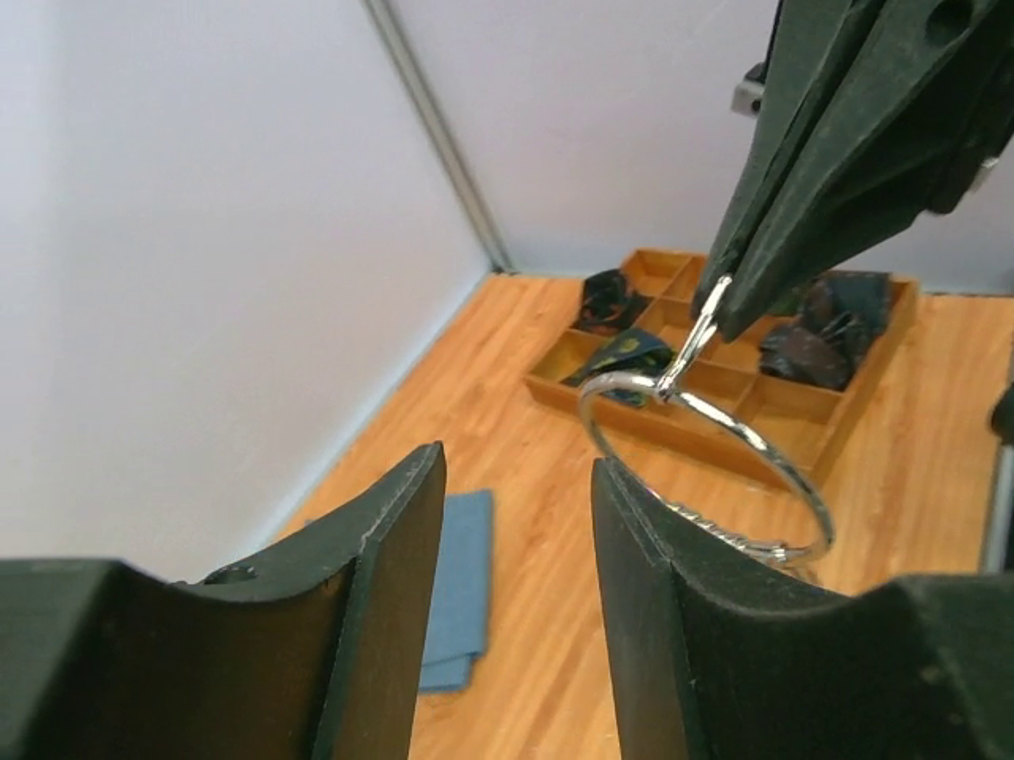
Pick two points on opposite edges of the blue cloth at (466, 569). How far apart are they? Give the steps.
Physical size: about 20.7 cm
Edges: (449, 691), (478, 492)
Size in pixels = sqrt((478 - 449)^2 + (691 - 492)^2) = 201 px
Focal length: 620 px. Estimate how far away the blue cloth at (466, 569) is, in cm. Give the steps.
Distance = focal length * physical size / size in pixels = 620 * 20.7 / 201 = 63.9 cm
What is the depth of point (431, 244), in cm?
96.8
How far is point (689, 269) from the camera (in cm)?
79.7
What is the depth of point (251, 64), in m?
0.709
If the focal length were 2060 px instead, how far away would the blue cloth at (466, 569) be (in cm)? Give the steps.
Distance = focal length * physical size / size in pixels = 2060 * 20.7 / 201 = 212.1 cm
